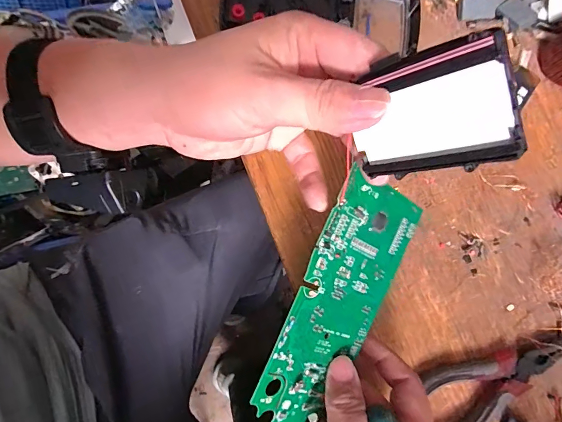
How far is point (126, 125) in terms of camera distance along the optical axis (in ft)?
0.69

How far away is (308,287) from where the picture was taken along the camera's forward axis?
0.21 metres

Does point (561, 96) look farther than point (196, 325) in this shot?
No

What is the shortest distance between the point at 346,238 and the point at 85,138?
0.17 metres

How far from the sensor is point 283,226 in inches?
12.37

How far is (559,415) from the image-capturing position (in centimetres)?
29.4

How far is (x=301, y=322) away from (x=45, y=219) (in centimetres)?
56.6

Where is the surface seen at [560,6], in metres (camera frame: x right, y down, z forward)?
(0.265, -0.194, 0.356)

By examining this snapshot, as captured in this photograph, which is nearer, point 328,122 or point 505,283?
point 328,122

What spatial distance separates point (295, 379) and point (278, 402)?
1.6cm

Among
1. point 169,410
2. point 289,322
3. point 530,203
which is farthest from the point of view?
point 169,410

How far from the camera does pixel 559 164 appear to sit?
0.34 m

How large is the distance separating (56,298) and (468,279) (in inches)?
16.44

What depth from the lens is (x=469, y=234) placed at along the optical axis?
1.061ft

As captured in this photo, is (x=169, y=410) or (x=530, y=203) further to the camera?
(x=169, y=410)

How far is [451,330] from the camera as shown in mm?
304

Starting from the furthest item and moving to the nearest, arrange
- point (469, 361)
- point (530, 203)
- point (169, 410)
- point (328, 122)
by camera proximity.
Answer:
point (169, 410)
point (530, 203)
point (469, 361)
point (328, 122)

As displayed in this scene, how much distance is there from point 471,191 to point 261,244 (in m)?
0.26

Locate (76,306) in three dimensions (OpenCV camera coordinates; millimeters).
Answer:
(-226, 106, 405)

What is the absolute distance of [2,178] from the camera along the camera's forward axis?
1.844 feet

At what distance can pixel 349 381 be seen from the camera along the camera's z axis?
220 millimetres

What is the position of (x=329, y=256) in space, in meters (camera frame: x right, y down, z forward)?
(0.028, 0.026, 0.215)

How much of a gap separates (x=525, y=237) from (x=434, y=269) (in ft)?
0.29
